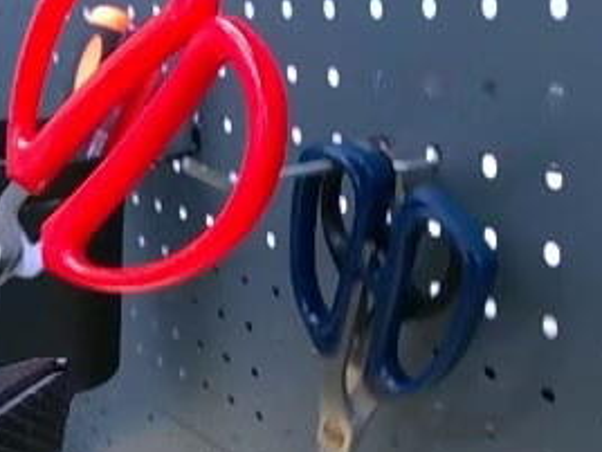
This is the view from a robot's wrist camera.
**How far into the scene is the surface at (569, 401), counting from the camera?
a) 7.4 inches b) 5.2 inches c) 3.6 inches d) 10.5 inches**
d)

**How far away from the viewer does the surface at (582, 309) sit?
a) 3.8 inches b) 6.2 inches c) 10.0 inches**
c)

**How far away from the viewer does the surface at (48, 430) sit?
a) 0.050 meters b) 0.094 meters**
b)

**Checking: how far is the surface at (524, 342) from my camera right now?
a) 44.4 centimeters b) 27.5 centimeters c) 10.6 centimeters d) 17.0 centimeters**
b)

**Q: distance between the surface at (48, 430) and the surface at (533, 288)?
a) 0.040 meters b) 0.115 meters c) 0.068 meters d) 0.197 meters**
d)

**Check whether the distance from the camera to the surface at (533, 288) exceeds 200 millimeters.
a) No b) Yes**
b)

